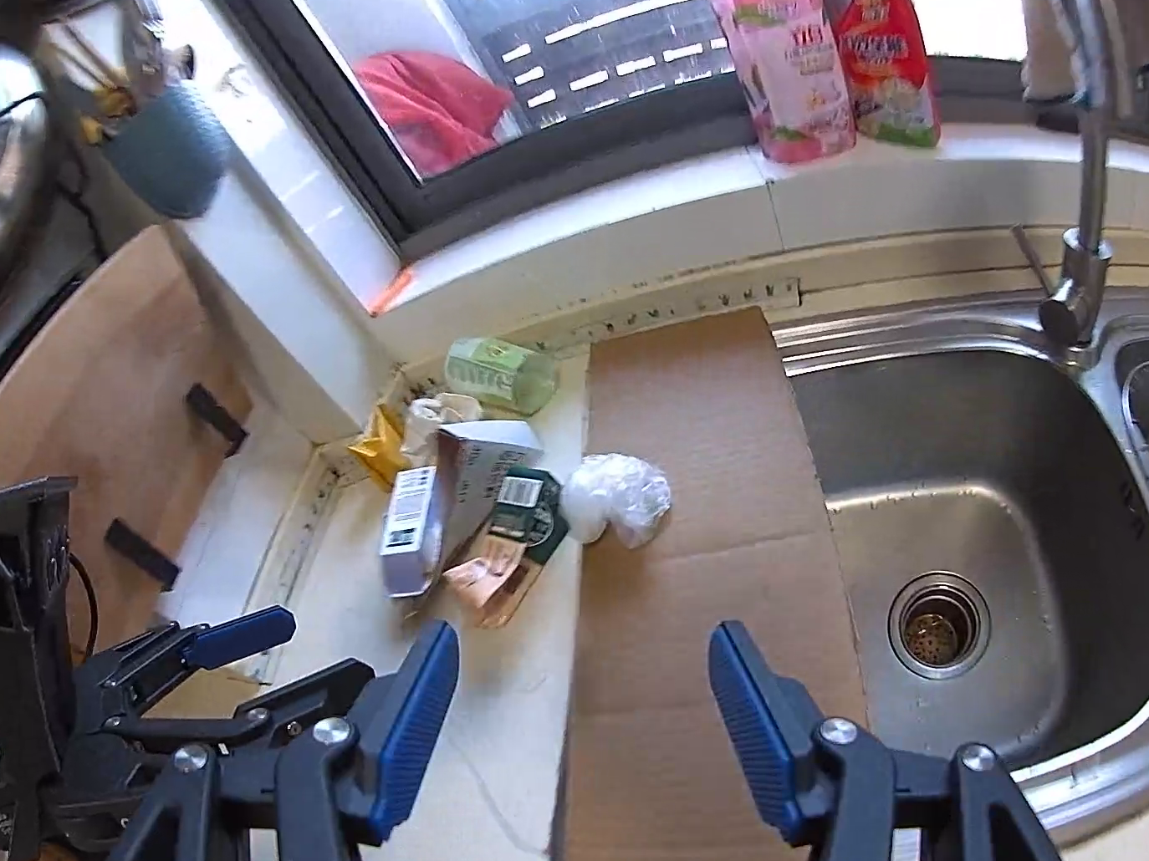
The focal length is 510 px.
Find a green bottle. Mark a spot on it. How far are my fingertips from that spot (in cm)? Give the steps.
Where the fingertips would meet: at (587, 636), depth ≈ 12.9 cm
Green bottle: at (504, 374), depth ≈ 44.1 cm
Forward = object depth − fingertip depth = 44.1 − 12.9 = 31.2 cm
Right of the fingertips ≈ -7.1 cm
Down from the fingertips ≈ -14.3 cm
Straight-line distance = √(forward² + right² + down²) = √(31.2² + (-7.1)² + (-14.3)²) = 35.0 cm
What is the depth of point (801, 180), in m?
0.353
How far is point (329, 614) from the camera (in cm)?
43.4
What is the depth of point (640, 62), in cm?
89.9
